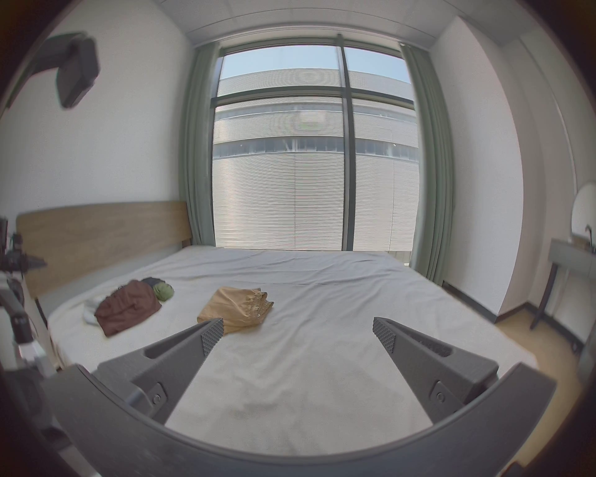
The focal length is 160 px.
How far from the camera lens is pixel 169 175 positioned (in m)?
1.251

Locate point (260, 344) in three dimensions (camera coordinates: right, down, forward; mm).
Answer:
(-111, 317, 423)

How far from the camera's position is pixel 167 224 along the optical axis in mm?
1195

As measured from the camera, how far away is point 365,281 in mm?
840

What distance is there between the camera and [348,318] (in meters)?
0.545

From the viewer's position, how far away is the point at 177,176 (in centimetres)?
137.5

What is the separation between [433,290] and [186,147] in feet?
7.550

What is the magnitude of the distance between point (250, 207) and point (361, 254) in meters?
1.145

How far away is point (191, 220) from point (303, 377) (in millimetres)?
1670

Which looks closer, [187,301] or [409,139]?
[187,301]

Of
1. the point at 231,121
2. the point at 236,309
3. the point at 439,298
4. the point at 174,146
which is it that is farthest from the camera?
the point at 231,121

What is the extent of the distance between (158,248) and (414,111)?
2897mm

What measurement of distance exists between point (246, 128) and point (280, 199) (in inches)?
33.81

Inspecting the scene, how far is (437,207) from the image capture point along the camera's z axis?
49.03 inches

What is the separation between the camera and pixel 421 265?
1.363m

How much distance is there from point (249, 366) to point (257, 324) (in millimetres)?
158

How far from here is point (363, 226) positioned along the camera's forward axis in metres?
1.474

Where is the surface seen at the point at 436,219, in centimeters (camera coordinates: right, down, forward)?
(135.6, -19.1, 126.2)

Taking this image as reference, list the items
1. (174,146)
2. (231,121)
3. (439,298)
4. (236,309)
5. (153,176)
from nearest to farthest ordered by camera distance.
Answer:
(236,309)
(439,298)
(153,176)
(174,146)
(231,121)

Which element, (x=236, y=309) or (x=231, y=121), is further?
(x=231, y=121)

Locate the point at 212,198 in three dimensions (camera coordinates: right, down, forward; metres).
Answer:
(-0.901, -0.423, 1.571)

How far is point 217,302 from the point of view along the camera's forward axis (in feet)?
1.803
